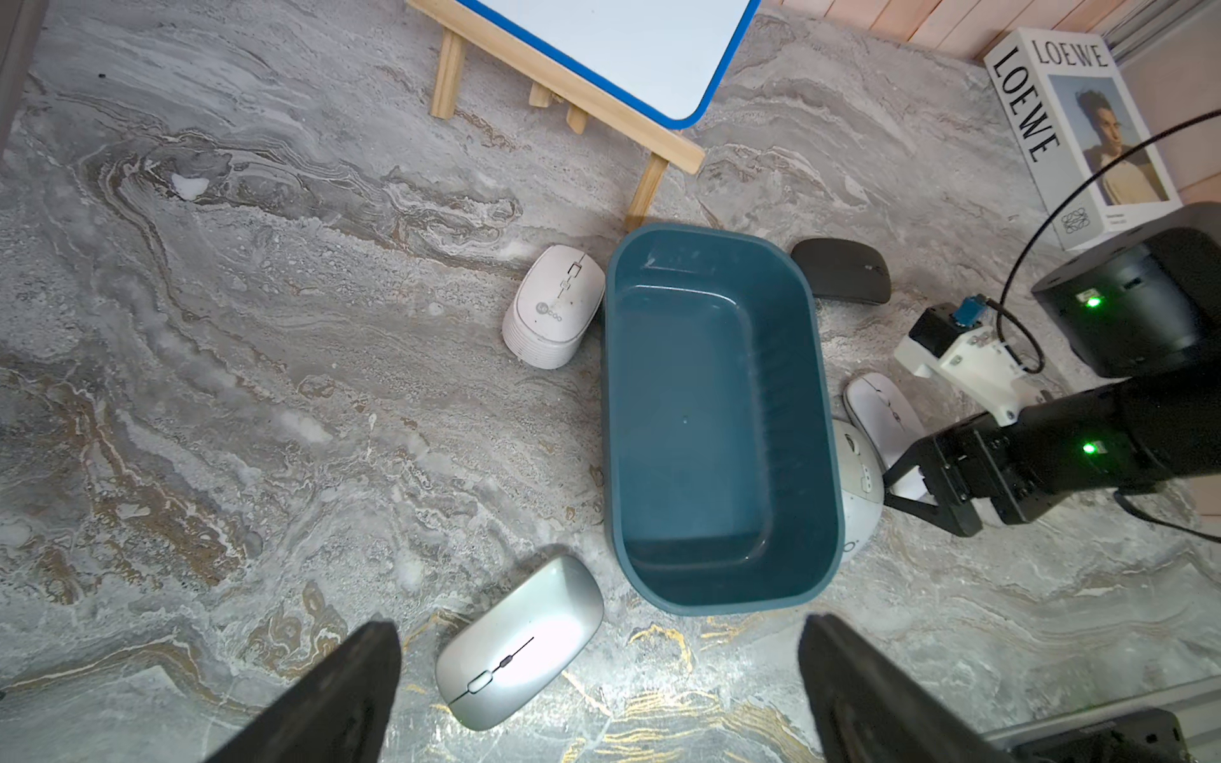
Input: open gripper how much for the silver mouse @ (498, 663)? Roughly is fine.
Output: 5 cm
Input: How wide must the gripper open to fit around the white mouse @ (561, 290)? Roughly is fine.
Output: 5 cm
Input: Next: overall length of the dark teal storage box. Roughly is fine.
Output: 24 cm
